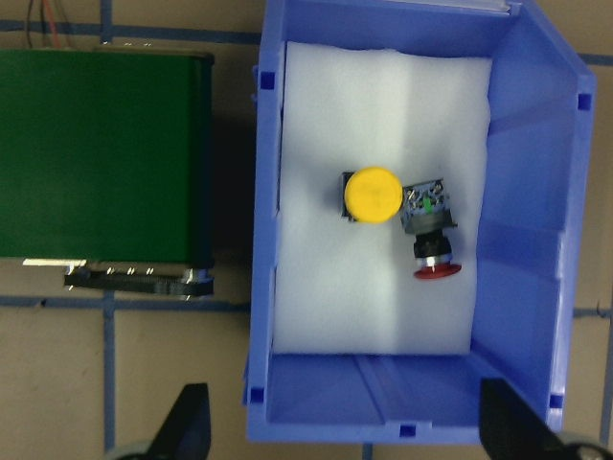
(1) What's the actual width across the yellow button? Give it in millimeters. Format: JSON
Solution: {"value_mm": 38}
(2) How much distance separates the camera from the yellow button? Give it in millimeters. Format: JSON
Solution: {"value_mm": 292}
